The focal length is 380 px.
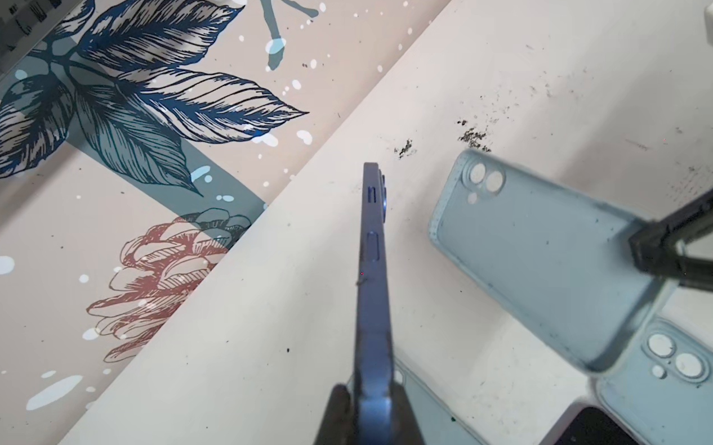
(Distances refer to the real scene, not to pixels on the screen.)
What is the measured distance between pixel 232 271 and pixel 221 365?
121 mm

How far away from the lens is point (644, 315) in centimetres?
18.9

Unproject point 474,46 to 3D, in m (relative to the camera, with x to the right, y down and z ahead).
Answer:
(0.169, -0.238, 0.521)

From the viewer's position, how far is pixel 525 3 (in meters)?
0.51

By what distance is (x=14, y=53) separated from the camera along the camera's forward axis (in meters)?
0.26

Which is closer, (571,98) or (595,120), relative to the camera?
(595,120)

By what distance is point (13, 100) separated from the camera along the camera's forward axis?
393 millimetres

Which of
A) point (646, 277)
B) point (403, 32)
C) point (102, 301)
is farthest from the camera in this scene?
point (403, 32)

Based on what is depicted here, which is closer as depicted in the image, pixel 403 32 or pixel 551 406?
pixel 551 406

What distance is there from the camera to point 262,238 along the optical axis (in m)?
0.56

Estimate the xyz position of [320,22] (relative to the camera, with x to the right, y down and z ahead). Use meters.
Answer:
(-0.051, -0.270, 0.524)

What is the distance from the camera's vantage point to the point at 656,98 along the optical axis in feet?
1.17

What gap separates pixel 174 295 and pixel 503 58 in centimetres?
56.7

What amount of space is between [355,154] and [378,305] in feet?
1.52

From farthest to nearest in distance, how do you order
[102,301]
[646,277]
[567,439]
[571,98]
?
[102,301], [571,98], [567,439], [646,277]

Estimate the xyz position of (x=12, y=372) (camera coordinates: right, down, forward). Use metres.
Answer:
(-0.437, 0.175, 0.514)

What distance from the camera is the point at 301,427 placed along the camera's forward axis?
1.297 ft

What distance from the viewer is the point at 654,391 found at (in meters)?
0.27

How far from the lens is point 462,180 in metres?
0.28

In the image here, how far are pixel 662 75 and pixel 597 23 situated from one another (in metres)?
0.11

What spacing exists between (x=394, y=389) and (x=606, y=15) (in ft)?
1.71

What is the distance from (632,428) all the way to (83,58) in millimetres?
586

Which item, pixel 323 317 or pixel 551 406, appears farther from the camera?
pixel 323 317
